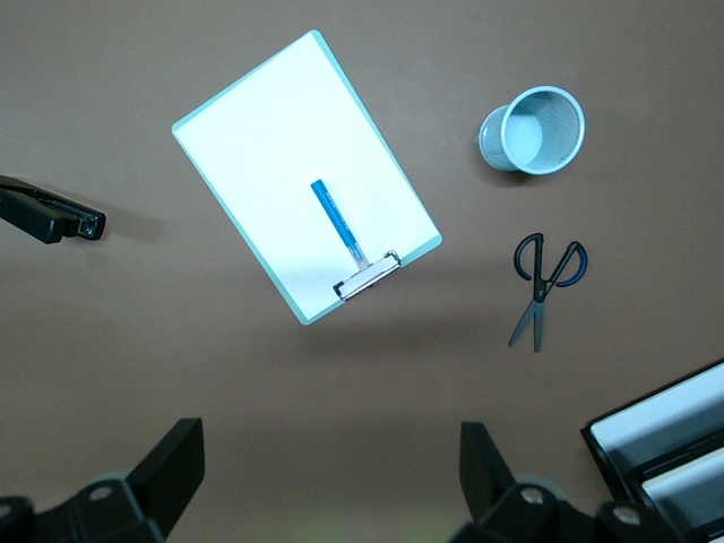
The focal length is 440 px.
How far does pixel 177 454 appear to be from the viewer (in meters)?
0.129

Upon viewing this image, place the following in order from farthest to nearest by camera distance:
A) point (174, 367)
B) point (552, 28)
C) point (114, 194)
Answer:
1. point (174, 367)
2. point (114, 194)
3. point (552, 28)

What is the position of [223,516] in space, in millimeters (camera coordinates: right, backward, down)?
(-213, -656, 367)

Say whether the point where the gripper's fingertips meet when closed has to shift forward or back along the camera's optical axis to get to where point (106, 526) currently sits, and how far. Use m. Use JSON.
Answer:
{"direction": "back", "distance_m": 0.069}

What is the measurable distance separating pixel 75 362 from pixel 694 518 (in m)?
0.814

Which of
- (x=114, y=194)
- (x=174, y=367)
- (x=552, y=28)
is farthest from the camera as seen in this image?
(x=174, y=367)

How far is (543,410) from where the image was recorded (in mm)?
623

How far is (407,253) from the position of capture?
22.81 inches

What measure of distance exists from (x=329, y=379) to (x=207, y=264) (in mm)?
230

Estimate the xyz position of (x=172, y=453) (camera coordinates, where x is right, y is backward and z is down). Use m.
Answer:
(-0.055, -0.125, 0.052)

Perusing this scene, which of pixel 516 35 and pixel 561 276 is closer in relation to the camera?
pixel 516 35

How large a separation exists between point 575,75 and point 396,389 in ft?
1.545

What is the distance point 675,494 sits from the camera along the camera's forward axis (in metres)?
0.508

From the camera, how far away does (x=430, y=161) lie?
56.0 cm

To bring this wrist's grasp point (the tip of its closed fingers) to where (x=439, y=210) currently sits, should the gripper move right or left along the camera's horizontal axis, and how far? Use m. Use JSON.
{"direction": "right", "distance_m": 0.108}

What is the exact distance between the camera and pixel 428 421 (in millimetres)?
627

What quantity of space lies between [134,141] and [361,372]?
426 mm

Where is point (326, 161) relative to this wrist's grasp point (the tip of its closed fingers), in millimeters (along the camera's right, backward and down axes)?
(-38, -394, -203)

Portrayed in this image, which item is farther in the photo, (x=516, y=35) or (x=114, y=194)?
(x=114, y=194)

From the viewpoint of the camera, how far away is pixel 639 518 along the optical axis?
0.306 ft

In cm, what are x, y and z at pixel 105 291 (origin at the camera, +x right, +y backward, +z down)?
(-35.2, -59.1, 2.4)

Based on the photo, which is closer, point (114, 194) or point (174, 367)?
point (114, 194)

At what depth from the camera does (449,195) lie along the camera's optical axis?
568 mm

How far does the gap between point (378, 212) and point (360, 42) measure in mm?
208

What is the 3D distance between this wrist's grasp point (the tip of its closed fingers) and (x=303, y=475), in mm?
541

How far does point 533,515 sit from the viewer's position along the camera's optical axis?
0.098m

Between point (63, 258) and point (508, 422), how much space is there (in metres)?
0.655
